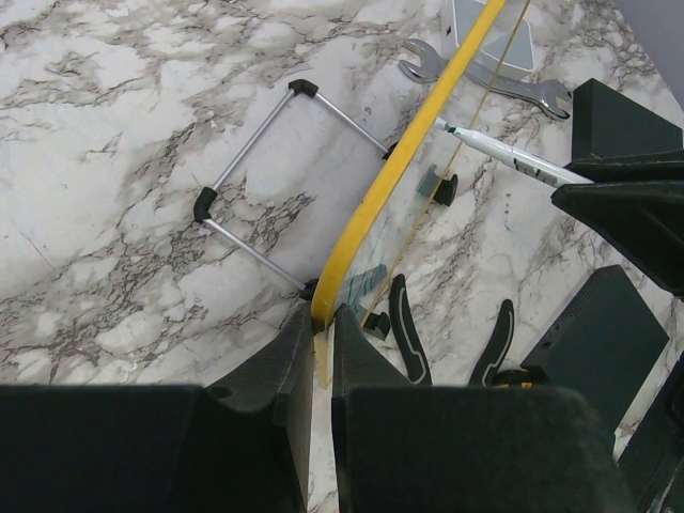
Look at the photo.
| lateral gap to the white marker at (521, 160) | right: 92 mm |
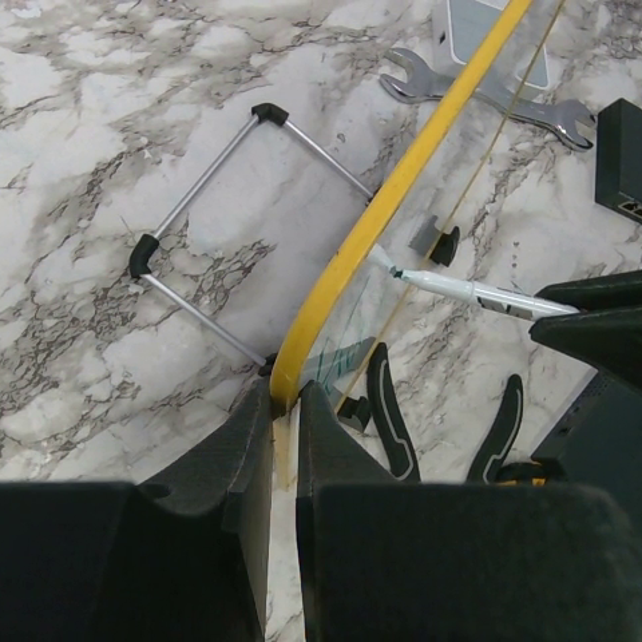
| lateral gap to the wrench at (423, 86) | right: 94 mm |
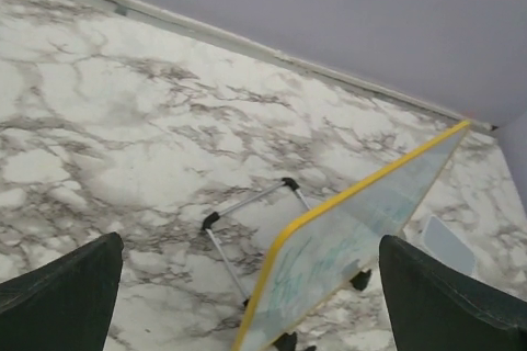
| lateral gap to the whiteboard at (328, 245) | right: 55 mm |
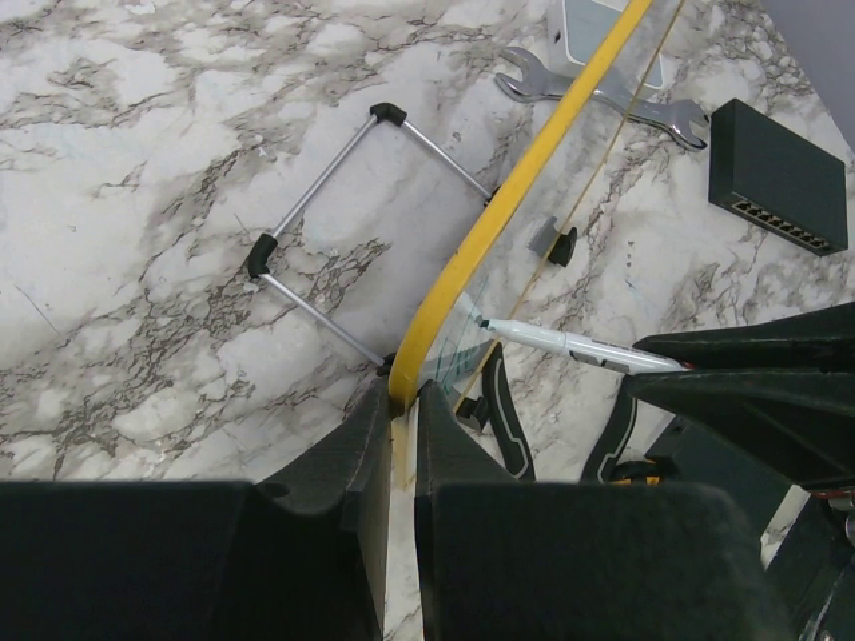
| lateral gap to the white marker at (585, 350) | right: 64 mm |
